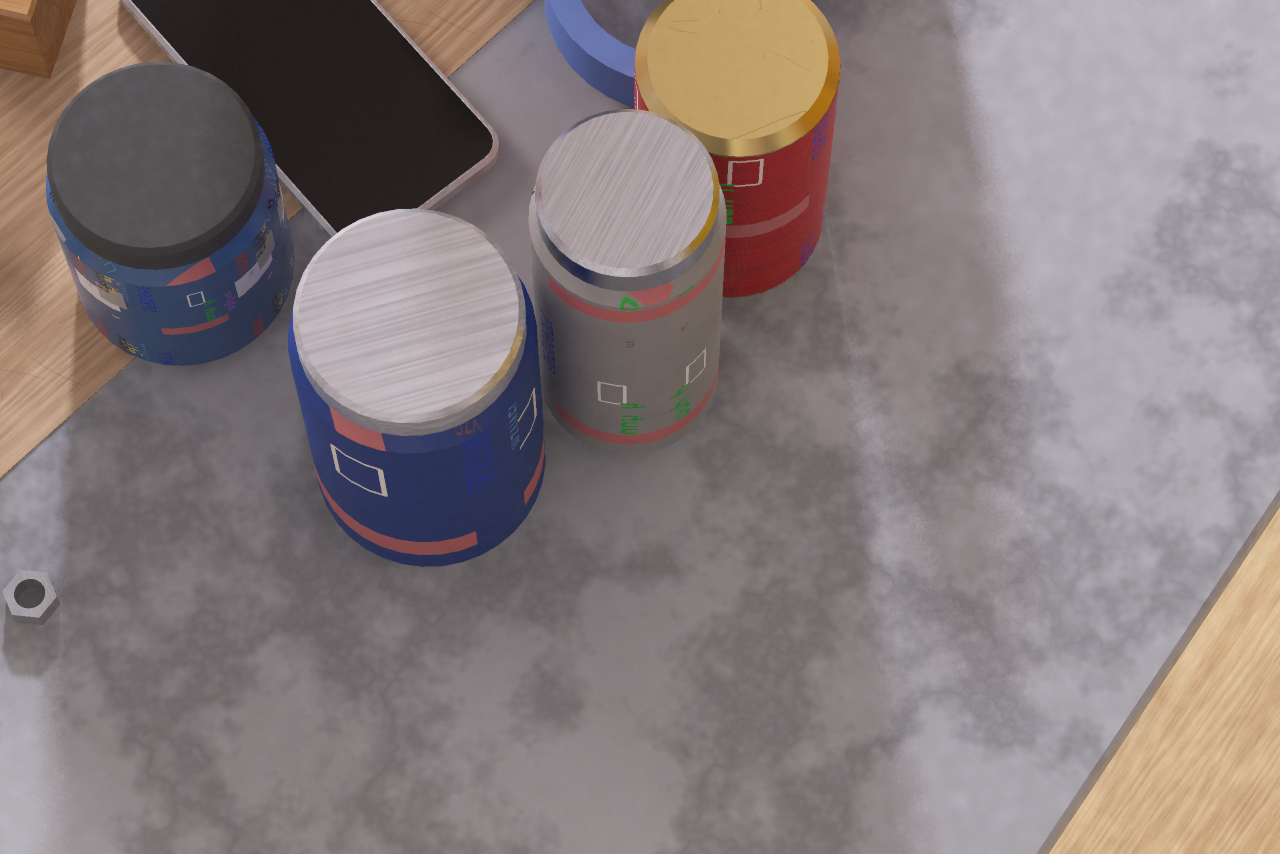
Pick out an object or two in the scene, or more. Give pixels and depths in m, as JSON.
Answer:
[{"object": "jar", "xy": [628, 279], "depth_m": 1.101}, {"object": "nut", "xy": [25, 583], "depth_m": 1.218}]

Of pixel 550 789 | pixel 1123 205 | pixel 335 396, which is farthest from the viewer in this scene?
pixel 1123 205

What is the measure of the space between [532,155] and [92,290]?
0.558 feet

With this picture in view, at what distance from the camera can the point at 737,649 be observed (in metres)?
1.22

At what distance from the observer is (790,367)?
1252 millimetres

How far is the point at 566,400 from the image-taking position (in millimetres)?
1209

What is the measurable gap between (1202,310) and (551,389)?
23.1cm

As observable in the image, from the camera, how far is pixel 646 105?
1157 millimetres

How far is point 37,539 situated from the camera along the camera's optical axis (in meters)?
1.23

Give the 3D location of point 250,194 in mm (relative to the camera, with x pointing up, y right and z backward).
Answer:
(75, -126, -1173)

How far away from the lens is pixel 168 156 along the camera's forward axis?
3.858 ft

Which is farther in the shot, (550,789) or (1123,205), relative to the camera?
(1123,205)

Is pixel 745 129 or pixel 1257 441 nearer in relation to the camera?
pixel 745 129

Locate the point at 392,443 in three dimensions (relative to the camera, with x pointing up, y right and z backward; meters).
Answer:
(-0.005, -0.076, -1.117)

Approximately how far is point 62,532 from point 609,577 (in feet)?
0.61

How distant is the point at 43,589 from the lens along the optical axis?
4.008ft

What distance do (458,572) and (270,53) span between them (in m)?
0.20

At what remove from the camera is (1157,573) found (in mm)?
1224
